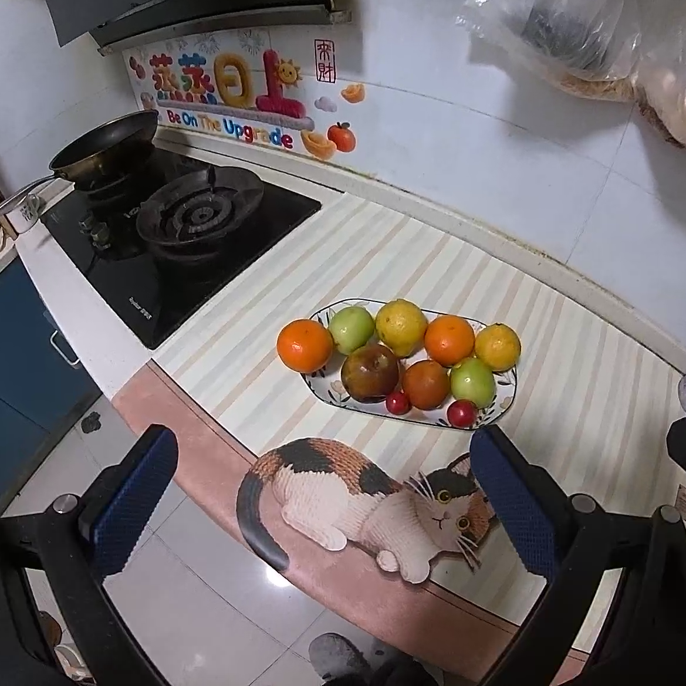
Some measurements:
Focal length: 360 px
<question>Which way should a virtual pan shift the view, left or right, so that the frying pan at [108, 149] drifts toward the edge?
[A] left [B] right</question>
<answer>B</answer>
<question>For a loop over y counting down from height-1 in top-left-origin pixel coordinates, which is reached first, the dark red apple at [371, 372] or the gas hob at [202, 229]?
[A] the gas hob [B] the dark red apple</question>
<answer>B</answer>
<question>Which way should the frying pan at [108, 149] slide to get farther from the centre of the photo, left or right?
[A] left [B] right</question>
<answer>A</answer>
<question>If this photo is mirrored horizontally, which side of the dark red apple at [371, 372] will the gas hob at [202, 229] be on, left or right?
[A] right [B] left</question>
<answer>A</answer>
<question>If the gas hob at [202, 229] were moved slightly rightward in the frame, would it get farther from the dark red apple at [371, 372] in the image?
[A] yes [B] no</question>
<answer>B</answer>
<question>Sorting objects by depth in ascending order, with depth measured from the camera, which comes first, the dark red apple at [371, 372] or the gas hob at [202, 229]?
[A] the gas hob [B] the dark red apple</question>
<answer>B</answer>
